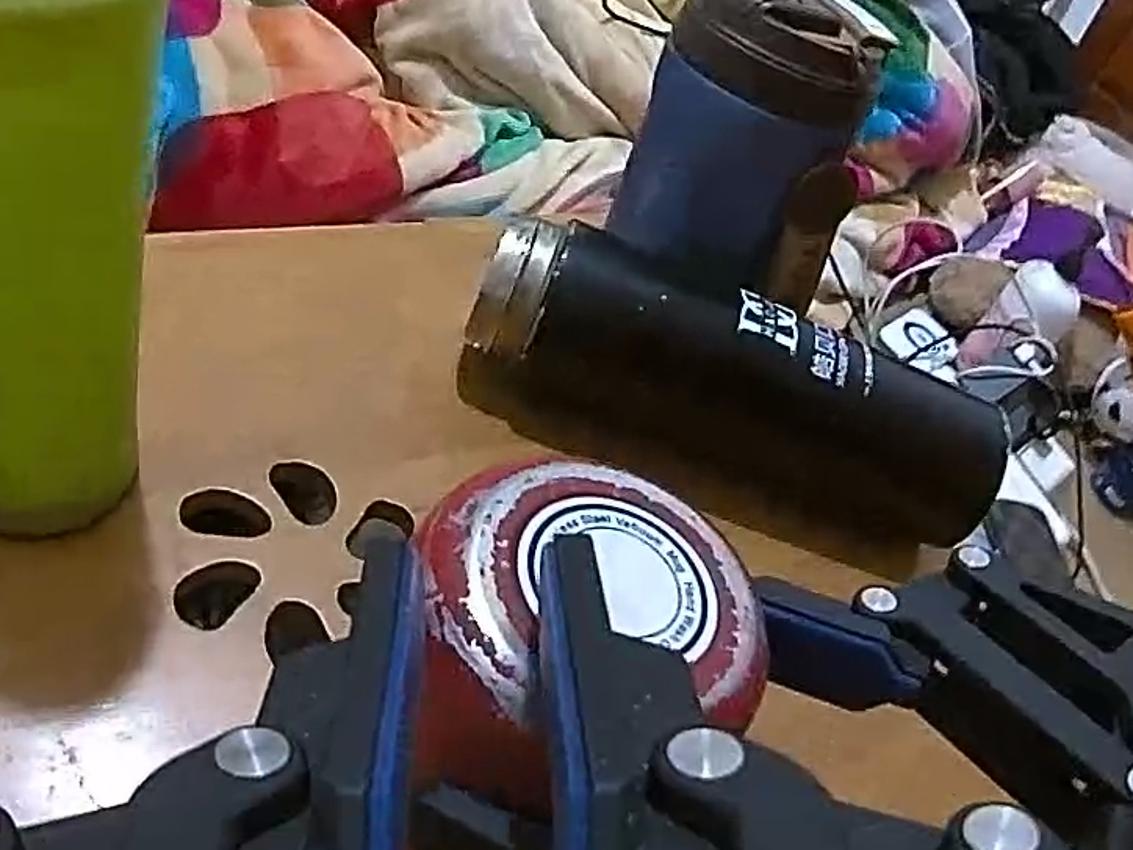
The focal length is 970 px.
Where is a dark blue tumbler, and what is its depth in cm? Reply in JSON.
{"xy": [737, 188], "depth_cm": 33.8}
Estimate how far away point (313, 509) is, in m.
0.30
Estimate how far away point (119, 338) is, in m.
0.23
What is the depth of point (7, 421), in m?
0.22
